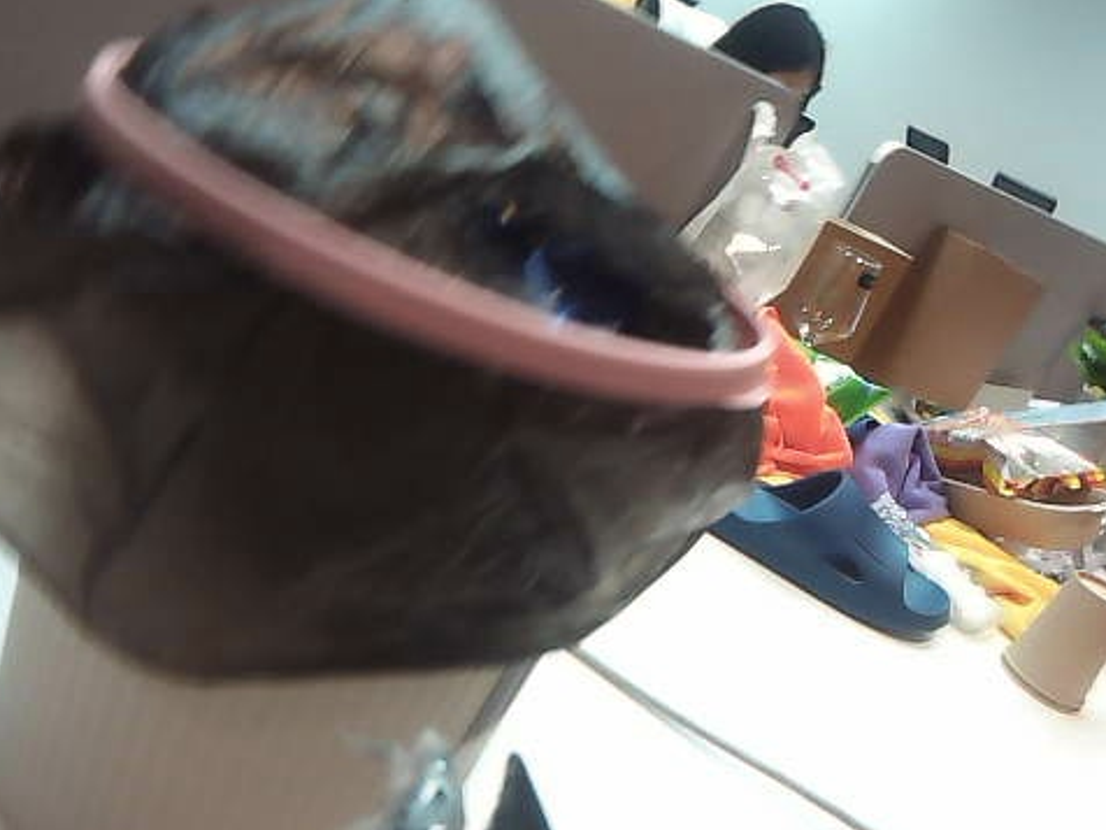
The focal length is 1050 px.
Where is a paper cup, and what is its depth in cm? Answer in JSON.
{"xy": [1060, 652], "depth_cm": 88.9}
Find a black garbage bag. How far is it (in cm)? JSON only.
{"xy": [256, 482], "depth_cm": 27.8}
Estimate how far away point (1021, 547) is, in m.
1.080
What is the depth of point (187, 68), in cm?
31.0
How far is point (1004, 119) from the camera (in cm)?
513.2
